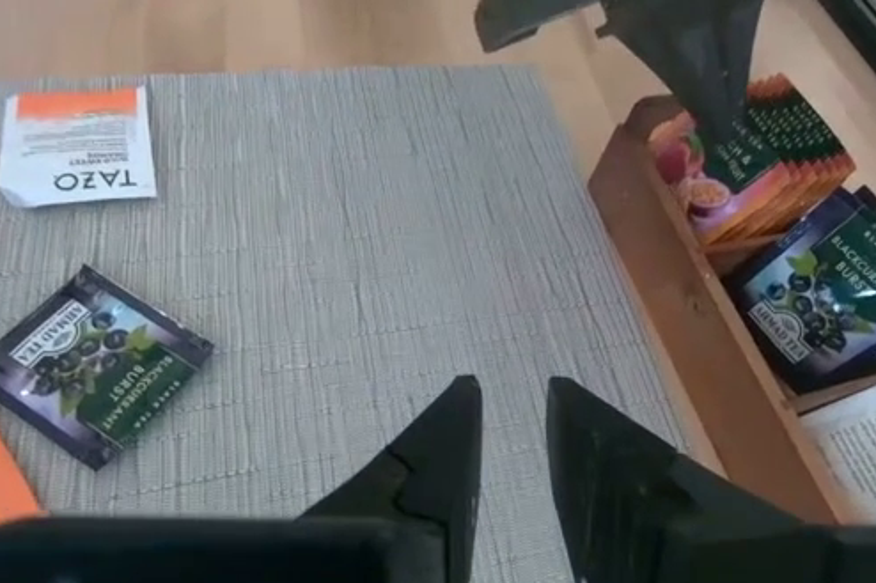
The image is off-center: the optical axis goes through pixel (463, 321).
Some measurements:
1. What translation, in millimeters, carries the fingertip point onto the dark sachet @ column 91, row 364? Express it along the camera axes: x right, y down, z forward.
(-163, 0, 126)
